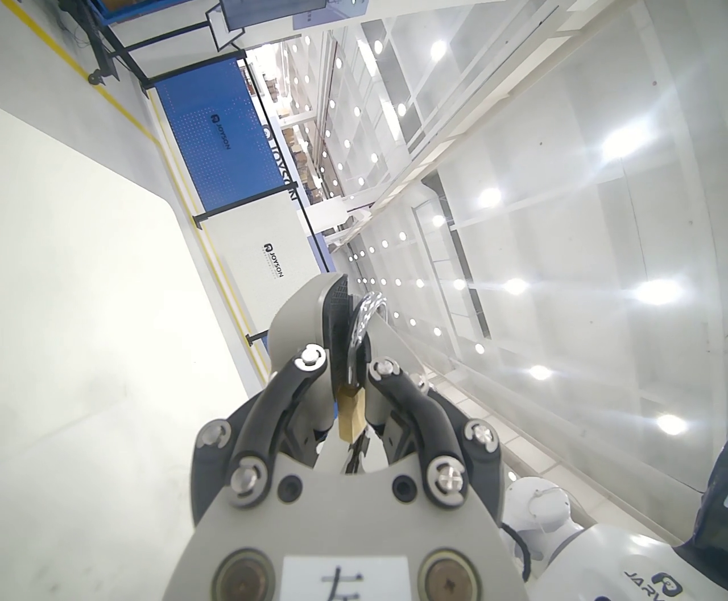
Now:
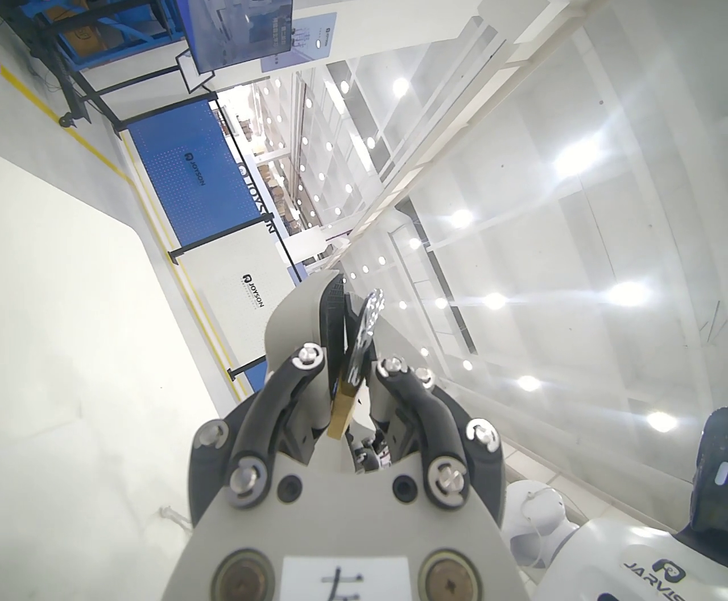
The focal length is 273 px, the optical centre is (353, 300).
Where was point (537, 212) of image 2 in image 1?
[573, 196]
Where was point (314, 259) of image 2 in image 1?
[333, 230]
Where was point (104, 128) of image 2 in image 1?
[132, 86]
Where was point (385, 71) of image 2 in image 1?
[423, 31]
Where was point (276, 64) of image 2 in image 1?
[309, 21]
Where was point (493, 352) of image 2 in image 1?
[507, 338]
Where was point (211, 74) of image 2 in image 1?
[241, 31]
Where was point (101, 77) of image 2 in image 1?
[130, 32]
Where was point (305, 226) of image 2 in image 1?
[326, 196]
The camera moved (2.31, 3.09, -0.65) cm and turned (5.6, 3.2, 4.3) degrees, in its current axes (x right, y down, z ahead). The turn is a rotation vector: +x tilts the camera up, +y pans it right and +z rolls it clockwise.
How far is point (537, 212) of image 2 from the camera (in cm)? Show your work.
Match in image 1: (573, 196)
Lens distortion: too large to triangulate
Estimated depth ≈ 548.1 cm
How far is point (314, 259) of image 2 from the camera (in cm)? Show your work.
Match in image 1: (333, 230)
Lens distortion: small
With the camera's turn undone = (333, 230) rotated by (-5.6, -3.2, -4.3) degrees = (314, 260)
Parallax in y = 260 - 259 = 1 px, too small to triangulate
Estimated depth ≈ 1097.7 cm
